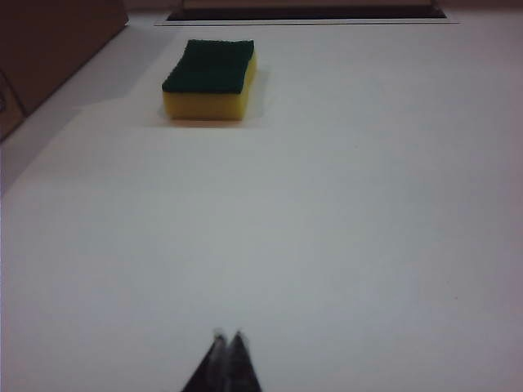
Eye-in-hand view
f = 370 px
Which way is the brown cardboard box at pixel (50,36) from the fingertips, left or right, and how far?
a. 21 cm left b. 21 cm right
a. 21 cm left
How much more forward travel do the fingers need to be level with the brown cardboard box at pixel (50,36)?
a. 33 cm b. 19 cm
a. 33 cm
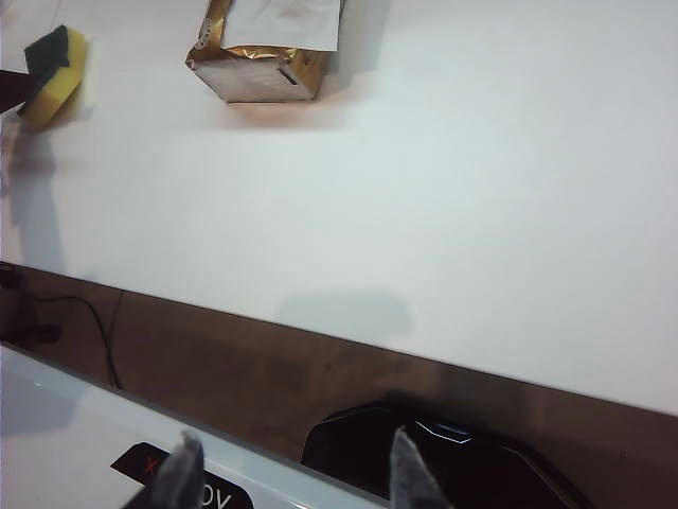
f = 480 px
Which way is the gold tissue pack from the fingertips, left or right, and how far?
a. 8 cm left b. 8 cm right
a. 8 cm left
How much more forward travel do the fingers need to be level with the gold tissue pack?
a. 32 cm b. 17 cm
a. 32 cm
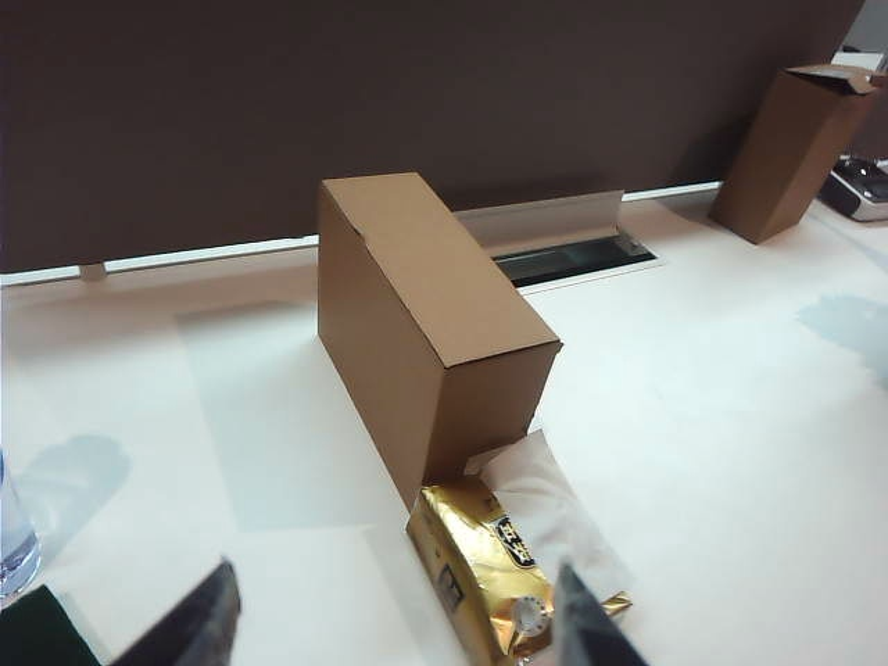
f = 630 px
How much more forward travel do the fingers need to be level with the brown cardboard box at pixel (441,354)?
a. 19 cm b. 27 cm
b. 27 cm
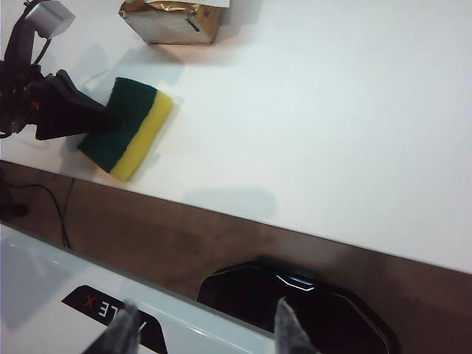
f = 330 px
How much more forward travel do the fingers need to be level with the gold tissue pack?
a. 32 cm b. 20 cm
a. 32 cm
